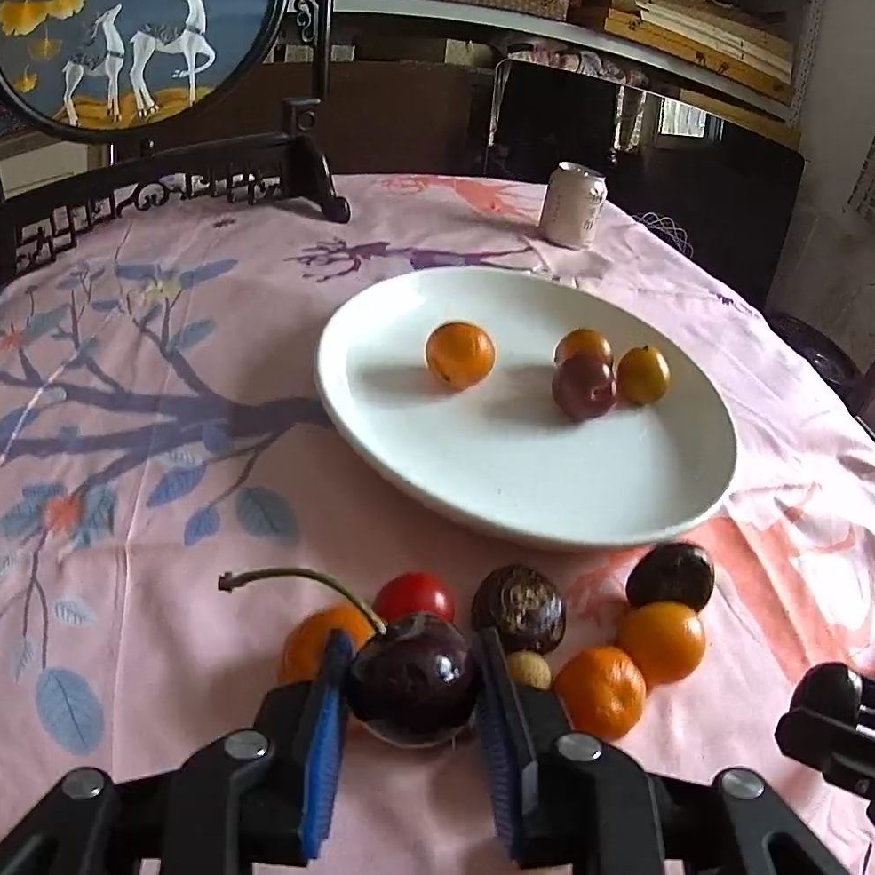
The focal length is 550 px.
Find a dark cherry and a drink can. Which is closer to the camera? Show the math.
Dark cherry: at (411, 684), depth ≈ 10.3 cm
Drink can: at (575, 199), depth ≈ 49.5 cm
Comparison: 10.3 < 49.5
Closer to the camera: dark cherry
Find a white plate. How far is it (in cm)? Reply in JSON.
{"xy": [490, 456], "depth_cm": 28.8}
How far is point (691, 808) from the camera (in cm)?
6.3
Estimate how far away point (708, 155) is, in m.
1.039
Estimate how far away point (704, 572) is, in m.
0.215
